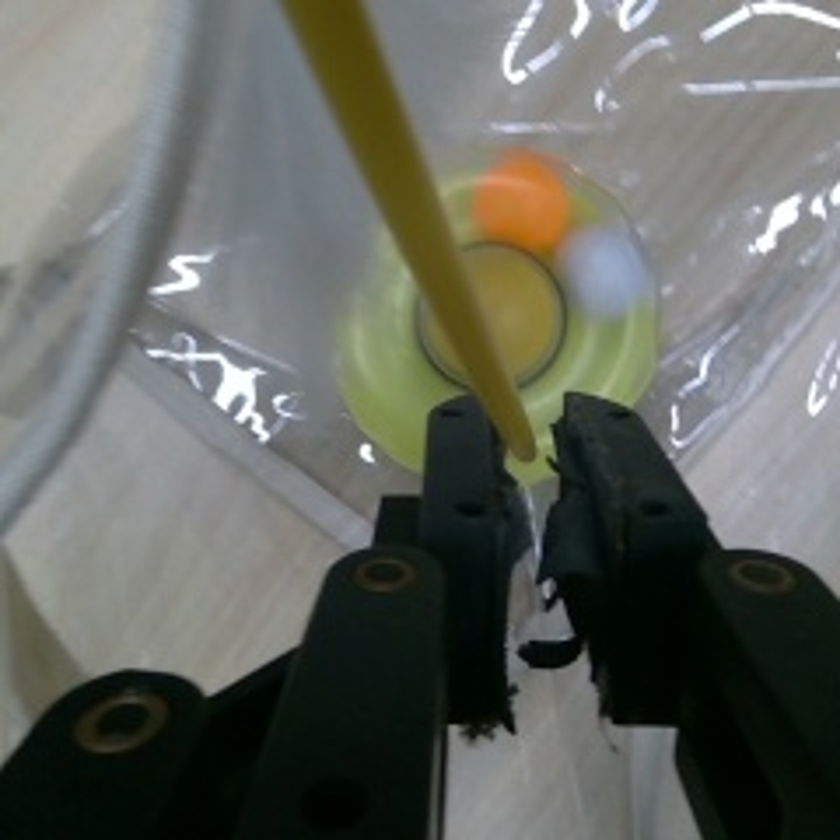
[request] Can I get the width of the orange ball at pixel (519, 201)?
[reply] 2 centimeters
